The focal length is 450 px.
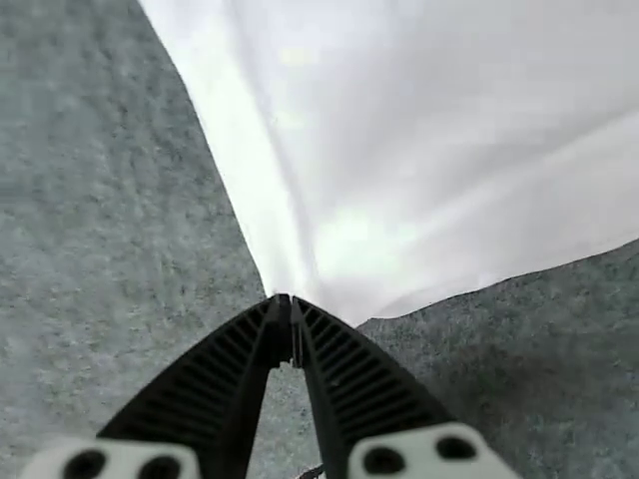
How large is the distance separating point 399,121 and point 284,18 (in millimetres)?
50

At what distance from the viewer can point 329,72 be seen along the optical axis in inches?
5.88

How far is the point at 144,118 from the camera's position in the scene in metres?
0.155

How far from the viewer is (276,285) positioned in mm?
180

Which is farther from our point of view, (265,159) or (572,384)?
(572,384)

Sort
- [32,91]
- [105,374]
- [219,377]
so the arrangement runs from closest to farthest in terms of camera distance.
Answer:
[219,377]
[32,91]
[105,374]

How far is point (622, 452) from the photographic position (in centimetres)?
21.9

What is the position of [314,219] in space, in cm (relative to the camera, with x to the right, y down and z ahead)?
(0.3, -0.6, 17.1)

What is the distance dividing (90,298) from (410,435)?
0.497ft

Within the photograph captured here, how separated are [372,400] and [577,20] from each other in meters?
0.133

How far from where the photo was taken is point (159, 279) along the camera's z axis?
183 millimetres

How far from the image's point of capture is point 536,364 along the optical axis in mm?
200

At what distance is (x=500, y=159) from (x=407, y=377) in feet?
0.326

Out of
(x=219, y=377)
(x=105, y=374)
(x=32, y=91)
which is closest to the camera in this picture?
(x=219, y=377)

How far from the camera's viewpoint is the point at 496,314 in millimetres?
189

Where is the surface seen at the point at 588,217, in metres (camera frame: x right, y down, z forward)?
(0.106, -0.007, 0.172)

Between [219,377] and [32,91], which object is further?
[32,91]

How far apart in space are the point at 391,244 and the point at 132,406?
113 millimetres

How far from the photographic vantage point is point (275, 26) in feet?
0.469

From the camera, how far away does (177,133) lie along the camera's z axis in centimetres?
15.7

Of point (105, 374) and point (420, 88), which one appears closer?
point (420, 88)

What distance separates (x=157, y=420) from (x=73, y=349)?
0.135m

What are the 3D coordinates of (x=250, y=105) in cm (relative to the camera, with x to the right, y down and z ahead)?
(-1.9, -4.3, 15.3)
